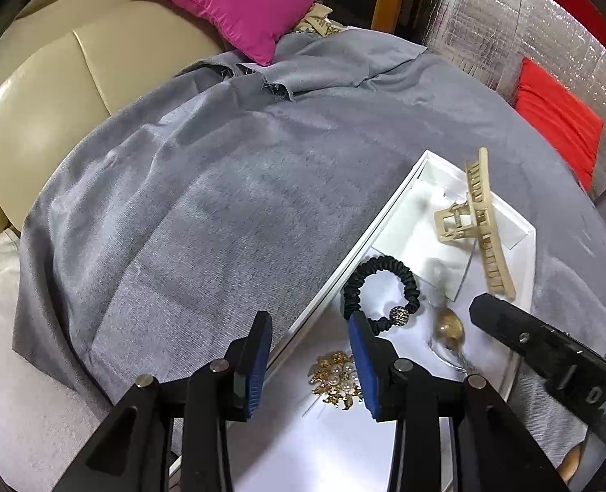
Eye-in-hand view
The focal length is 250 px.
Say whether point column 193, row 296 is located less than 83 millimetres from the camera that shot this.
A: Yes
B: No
B
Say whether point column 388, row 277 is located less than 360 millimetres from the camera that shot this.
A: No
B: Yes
B
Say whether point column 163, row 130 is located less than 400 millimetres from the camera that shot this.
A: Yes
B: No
A
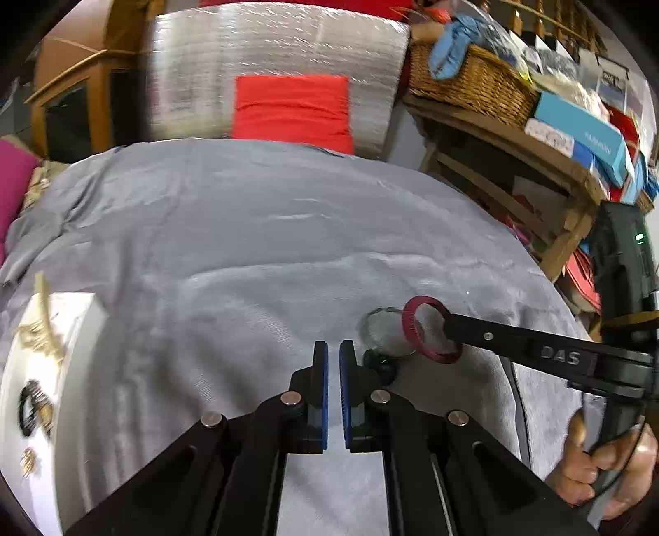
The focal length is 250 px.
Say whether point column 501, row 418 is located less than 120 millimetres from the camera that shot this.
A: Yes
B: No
B
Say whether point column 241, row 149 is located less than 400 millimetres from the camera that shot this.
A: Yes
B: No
B
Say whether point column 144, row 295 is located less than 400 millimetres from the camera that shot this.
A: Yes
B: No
A
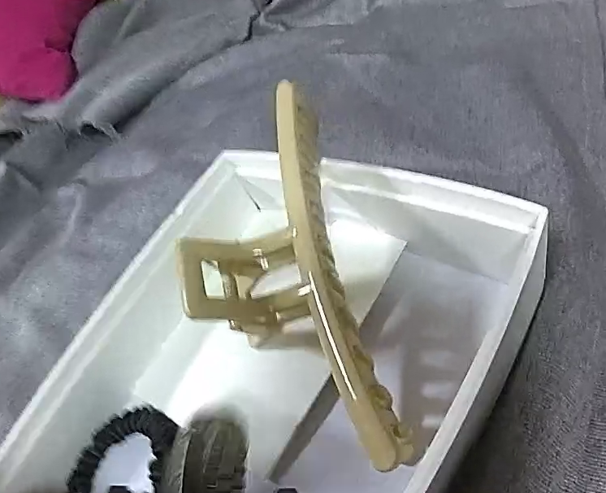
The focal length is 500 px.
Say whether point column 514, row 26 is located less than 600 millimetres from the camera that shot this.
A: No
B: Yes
B
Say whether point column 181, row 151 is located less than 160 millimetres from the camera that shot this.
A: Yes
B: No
B
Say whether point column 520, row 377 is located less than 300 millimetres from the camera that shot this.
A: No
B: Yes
B
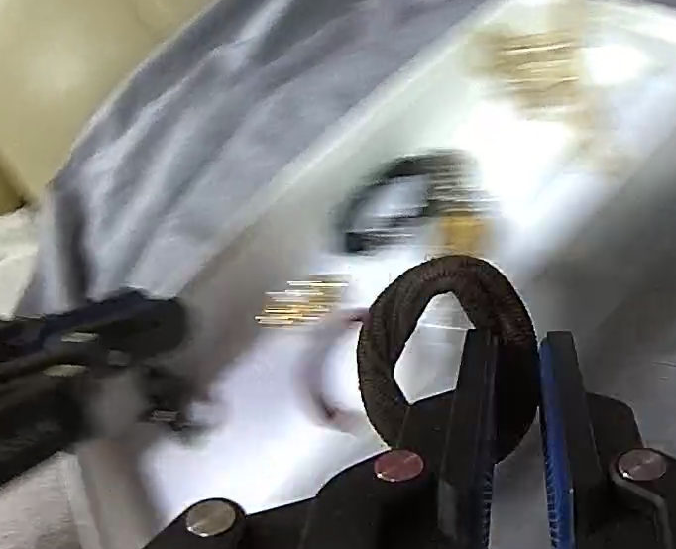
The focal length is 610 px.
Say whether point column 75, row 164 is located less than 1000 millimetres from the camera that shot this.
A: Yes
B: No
A
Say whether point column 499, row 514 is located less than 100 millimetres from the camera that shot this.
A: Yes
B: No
B
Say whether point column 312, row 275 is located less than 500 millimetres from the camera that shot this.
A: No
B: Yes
B
